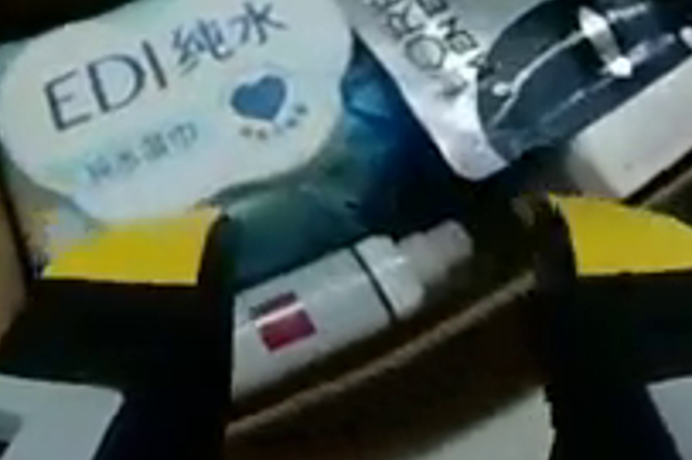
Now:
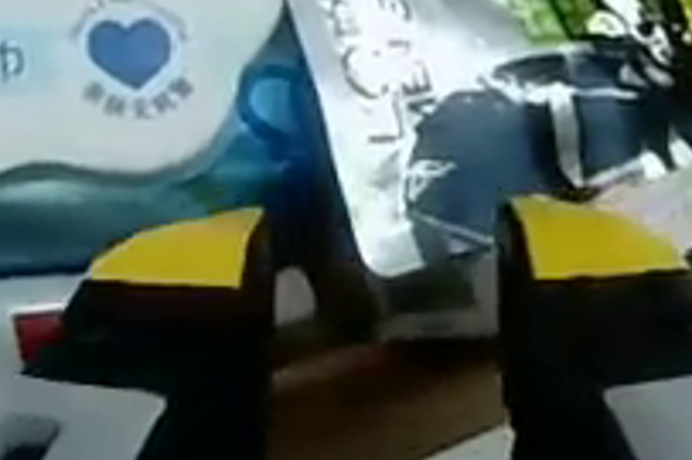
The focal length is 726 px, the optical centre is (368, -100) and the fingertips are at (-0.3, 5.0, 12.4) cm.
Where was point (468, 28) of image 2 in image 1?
out of view
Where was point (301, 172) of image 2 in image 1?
[404, 135]
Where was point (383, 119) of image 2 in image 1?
[449, 79]
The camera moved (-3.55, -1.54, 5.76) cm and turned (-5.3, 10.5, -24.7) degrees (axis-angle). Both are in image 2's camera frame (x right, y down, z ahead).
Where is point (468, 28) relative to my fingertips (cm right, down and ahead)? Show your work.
In image 1: out of view, so can't triangulate
Estimated depth ≈ 16.8 cm
Right of the camera = (x − centre x) × depth / focal length = (468 − 368) × 16.8 / 726 = 2.3 cm
Down from the camera = (y − centre y) × depth / focal length = (28 − (-100)) × 16.8 / 726 = 3.0 cm
Offset = (right, down, depth) − fingertips = (2.3, 3.0, 16.8) − (-0.3, 5.0, 12.4) = (2.6, -2.0, 4.4) cm
Is that point where the fingertips would close? no
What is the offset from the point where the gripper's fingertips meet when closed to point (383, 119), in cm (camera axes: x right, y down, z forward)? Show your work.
In image 1: (449, 79)
Lens distortion: small
Without the rotation = (449, 79) rotated by (5.3, -10.5, 24.7) degrees = (252, 1)
Disparity in x = 252 − 383 = -131 px
Pixels from centre = 252 − 368 = -116 px
Depth = (focal length × move right − pixels from centre × move ahead) / disparity = (726 × (-3.55) − (-116) × 5.76) / (-131) = (-2577.3 − (-668.16)) / (-131) = -1909.14 / (-131) = 14.6 cm
Right of the camera ≈ 0.3 cm
Down from the camera ≈ 4.6 cm
Offset = (right, down, depth) − fingertips = (0.3, 4.6, 14.6) − (-0.3, 5.0, 12.4) = (0.6, -0.4, 2.2) cm
Is that point where the fingertips would close? no
